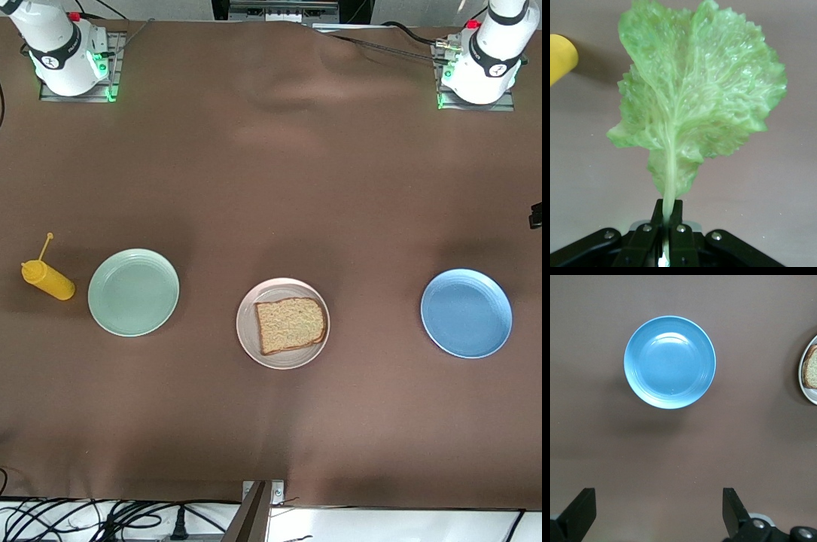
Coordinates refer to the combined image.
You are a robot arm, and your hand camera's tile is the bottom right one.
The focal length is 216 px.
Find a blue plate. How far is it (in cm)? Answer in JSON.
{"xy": [670, 362], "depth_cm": 48.4}
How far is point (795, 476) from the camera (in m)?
0.61
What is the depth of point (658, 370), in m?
0.49
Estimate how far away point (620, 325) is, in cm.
45.8
